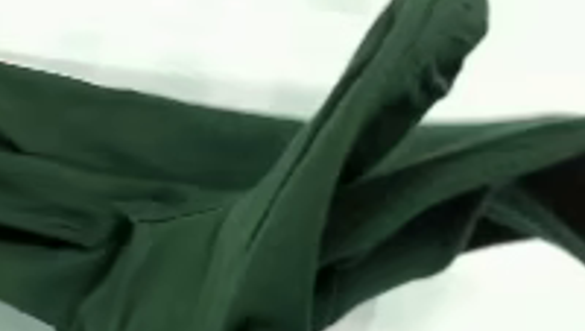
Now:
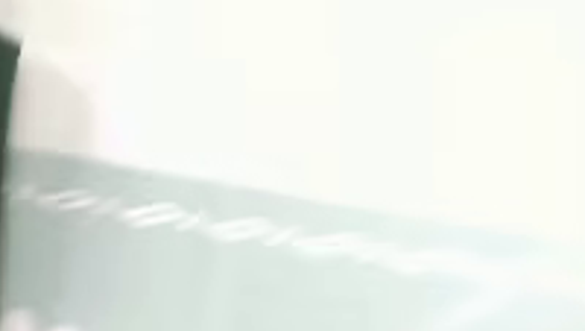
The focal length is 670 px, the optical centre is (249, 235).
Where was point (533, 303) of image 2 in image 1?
out of view
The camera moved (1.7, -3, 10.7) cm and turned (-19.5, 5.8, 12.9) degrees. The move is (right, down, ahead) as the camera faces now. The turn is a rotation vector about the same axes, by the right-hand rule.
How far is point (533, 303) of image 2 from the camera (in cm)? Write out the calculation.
Same point in image 1: out of view, so can't triangulate
Depth ≈ 25.3 cm
